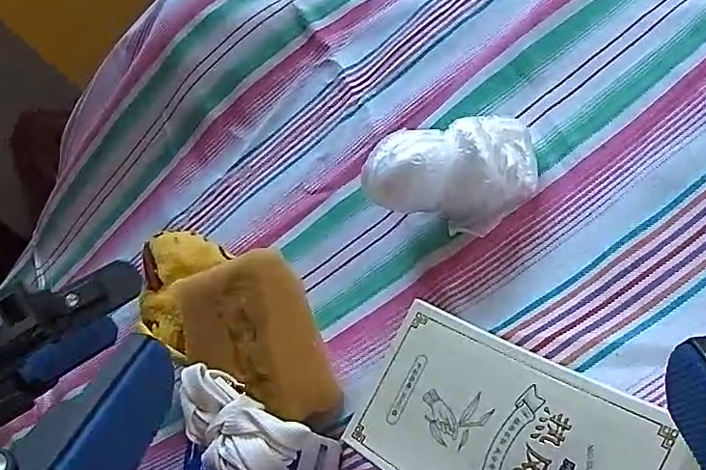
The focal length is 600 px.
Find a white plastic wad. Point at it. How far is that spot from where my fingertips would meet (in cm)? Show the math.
Where the fingertips would meet: at (424, 327), depth ≈ 12.9 cm
White plastic wad: at (451, 165), depth ≈ 22.1 cm
Ahead = object depth - fingertip depth = 22.1 - 12.9 = 9.2 cm
Right of the fingertips ≈ 1.1 cm
Down from the fingertips ≈ -3.6 cm
Distance = √(ahead² + right² + down²) = √(9.2² + 1.1² + (-3.6)²) = 9.9 cm
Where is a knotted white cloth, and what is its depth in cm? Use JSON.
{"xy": [240, 430], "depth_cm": 19.2}
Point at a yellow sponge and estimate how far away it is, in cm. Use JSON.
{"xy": [254, 339], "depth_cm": 21.8}
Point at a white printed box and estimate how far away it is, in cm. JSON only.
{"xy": [520, 454], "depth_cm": 13.6}
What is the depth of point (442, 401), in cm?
15.6
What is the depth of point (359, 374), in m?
0.236
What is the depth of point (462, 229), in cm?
22.9
